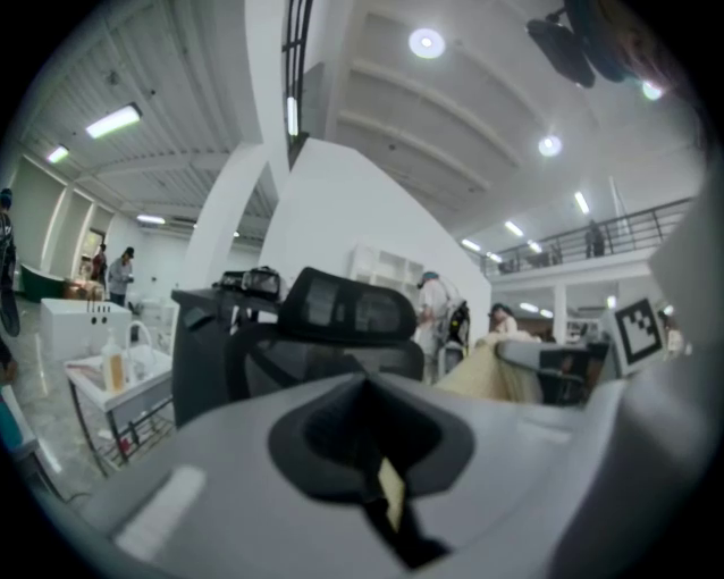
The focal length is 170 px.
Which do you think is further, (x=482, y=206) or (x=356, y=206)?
(x=482, y=206)

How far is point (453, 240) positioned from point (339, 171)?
220.8cm

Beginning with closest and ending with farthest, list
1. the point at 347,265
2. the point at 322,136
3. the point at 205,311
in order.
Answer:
the point at 205,311, the point at 347,265, the point at 322,136

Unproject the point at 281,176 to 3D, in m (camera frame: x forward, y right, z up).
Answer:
(1.808, -1.007, 1.424)

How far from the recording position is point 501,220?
4.402m

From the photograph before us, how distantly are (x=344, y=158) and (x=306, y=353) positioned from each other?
301.7 cm

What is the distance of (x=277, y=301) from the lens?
771 millimetres

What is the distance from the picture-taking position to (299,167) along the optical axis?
213.3 centimetres

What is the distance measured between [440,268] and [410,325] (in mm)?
2434

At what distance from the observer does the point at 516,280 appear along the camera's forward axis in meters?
3.940

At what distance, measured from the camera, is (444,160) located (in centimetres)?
410.2

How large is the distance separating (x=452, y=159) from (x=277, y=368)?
6.275m

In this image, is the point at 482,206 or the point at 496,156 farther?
the point at 482,206

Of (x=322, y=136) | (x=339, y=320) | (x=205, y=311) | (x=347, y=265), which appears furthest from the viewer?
(x=322, y=136)

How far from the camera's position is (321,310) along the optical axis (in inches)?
14.42

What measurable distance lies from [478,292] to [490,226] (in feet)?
11.856

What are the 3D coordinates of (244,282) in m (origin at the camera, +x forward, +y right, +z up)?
(0.679, -0.526, 0.033)

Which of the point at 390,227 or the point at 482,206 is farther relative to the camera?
the point at 482,206

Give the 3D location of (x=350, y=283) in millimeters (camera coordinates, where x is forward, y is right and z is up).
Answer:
(451, -32, 17)

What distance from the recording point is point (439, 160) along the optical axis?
4191mm

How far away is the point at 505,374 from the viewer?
14.4 cm

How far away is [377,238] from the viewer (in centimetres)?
232.9

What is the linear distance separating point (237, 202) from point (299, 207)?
1063 mm
